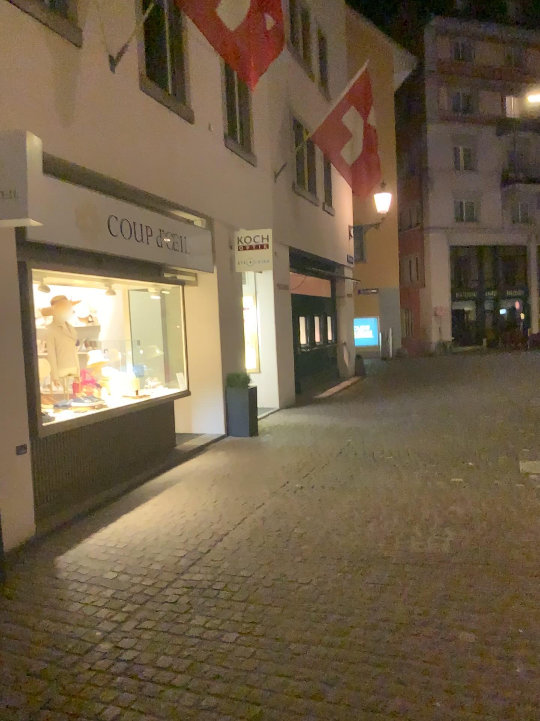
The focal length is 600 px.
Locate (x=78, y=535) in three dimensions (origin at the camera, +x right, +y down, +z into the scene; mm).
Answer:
(-1477, 1417, 4641)

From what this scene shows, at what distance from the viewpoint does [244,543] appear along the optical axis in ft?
14.4

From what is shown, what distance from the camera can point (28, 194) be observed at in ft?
13.1

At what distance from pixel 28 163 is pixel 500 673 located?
13.1 feet

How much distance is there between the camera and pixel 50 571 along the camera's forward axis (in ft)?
13.3

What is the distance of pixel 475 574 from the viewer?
3566 mm

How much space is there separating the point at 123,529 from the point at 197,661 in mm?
2003

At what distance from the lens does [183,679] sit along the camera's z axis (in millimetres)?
2803

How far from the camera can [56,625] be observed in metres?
3.39

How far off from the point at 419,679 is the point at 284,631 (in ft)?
2.52

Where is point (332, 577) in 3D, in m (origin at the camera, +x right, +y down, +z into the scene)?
(0.39, 1.39, 3.70)

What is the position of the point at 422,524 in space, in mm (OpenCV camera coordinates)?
(1142, 1276, 4457)

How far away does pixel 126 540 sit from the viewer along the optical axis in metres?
4.53

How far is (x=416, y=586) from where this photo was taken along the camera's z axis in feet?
11.5

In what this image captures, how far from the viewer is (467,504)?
188 inches
